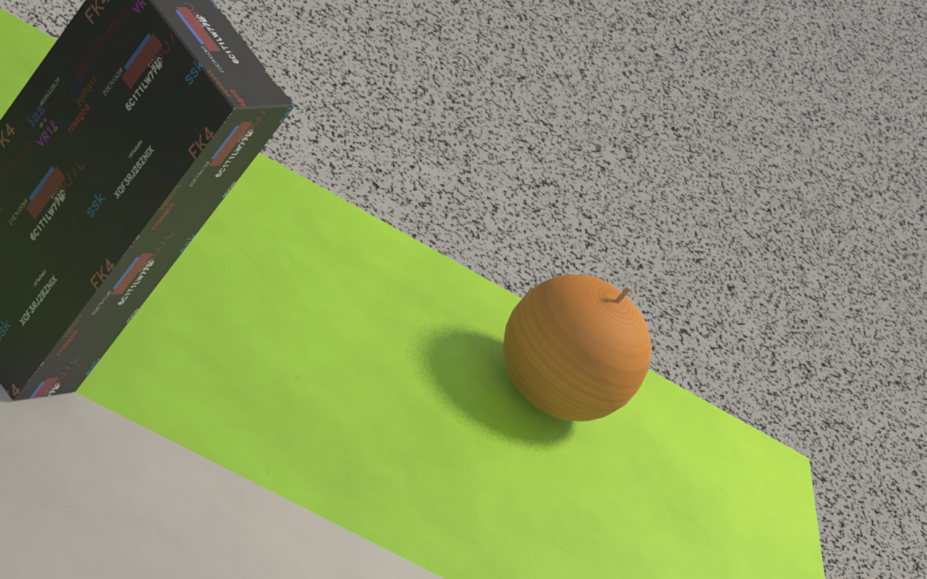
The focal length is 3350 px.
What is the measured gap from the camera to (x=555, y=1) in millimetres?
3745

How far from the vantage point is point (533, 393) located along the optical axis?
1.620 m

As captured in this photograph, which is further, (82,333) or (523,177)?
(523,177)

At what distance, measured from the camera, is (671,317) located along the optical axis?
11.084 feet

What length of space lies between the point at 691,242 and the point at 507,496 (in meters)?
1.969

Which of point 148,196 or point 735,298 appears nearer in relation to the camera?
point 148,196

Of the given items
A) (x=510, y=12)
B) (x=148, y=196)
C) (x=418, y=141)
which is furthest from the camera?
(x=510, y=12)

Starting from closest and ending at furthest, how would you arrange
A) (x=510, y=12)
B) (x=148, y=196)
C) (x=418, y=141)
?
(x=148, y=196), (x=418, y=141), (x=510, y=12)

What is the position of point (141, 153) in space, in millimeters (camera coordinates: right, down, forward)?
(-129, -54, 1342)

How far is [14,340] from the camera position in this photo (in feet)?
4.567

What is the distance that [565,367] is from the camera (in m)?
1.604

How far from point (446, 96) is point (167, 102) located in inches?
82.80

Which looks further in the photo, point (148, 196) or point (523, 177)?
point (523, 177)

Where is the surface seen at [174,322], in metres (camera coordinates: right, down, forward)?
(-0.130, 0.015, 1.510)

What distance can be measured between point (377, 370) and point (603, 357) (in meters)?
0.110

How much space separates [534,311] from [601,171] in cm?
190.7

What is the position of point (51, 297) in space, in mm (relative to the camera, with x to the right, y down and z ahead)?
(-169, 3, 1378)

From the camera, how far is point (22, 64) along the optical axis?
1589 millimetres

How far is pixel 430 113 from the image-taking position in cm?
338.2

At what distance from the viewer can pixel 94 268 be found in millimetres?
1362

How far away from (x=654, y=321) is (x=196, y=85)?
205.3 centimetres

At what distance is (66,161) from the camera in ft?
4.485
